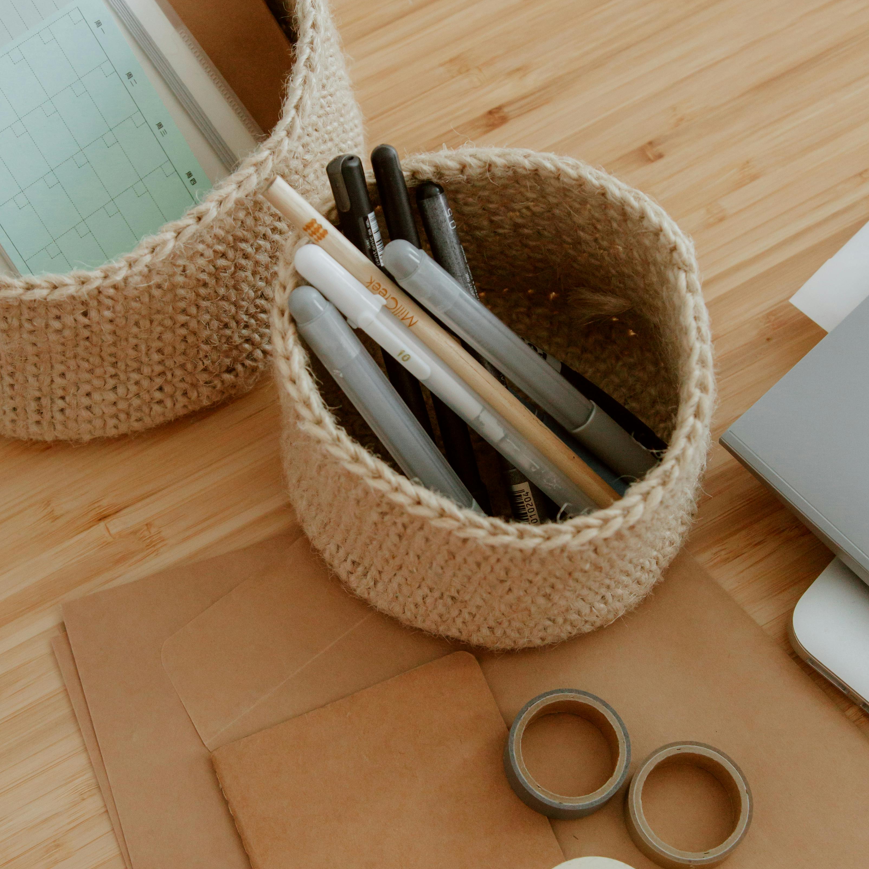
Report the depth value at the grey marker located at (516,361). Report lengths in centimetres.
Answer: Approx. 55.4 centimetres
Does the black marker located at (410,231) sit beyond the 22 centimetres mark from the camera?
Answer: Yep
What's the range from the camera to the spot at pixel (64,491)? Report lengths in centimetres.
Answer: Approx. 59.5 centimetres
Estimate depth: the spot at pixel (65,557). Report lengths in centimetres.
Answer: Approx. 58.3 centimetres
